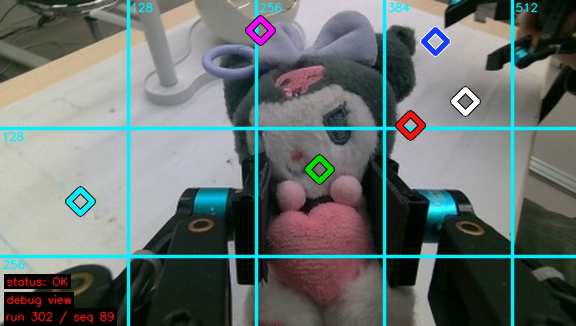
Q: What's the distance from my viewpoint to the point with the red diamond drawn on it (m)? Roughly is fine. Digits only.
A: 0.35
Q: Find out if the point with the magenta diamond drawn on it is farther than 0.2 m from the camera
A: Yes.
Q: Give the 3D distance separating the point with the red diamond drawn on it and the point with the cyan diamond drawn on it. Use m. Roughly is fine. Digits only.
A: 0.35
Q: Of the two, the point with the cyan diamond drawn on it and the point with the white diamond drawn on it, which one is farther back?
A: point with the white diamond drawn on it
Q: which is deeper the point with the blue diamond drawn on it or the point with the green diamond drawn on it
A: point with the blue diamond drawn on it
